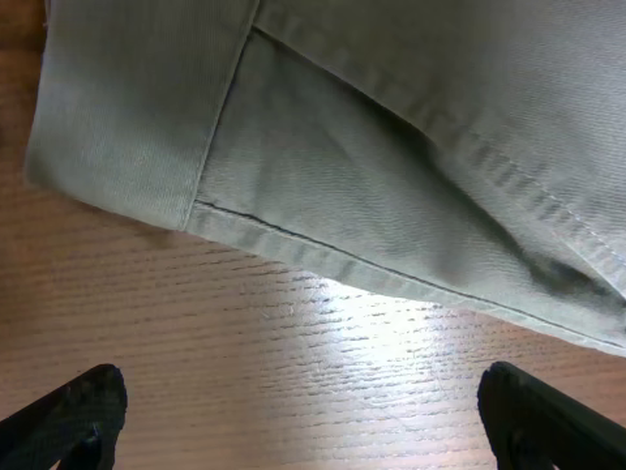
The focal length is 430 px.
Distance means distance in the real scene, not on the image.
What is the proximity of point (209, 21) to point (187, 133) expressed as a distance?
26 millimetres

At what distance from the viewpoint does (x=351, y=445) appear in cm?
17.0

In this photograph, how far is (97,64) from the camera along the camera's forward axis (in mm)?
95

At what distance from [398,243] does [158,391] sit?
0.333 ft

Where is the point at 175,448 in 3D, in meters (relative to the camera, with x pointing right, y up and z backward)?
(-0.055, -0.085, -0.166)

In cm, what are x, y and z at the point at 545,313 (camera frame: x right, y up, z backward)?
(7.1, -2.4, -13.0)

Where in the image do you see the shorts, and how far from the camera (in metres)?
(407, 156), 0.109 metres

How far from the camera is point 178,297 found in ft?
0.430

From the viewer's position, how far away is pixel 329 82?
101 millimetres

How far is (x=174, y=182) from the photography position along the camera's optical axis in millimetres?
106

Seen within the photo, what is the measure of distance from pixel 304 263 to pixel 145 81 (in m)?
0.061

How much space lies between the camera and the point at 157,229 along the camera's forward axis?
11.9 cm

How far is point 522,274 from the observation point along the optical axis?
122 millimetres

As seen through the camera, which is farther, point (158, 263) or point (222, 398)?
point (222, 398)

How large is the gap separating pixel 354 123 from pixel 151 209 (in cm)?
5.6

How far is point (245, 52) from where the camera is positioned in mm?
96

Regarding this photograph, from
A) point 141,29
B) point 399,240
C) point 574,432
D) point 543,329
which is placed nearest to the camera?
point 574,432

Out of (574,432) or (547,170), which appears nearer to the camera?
(574,432)
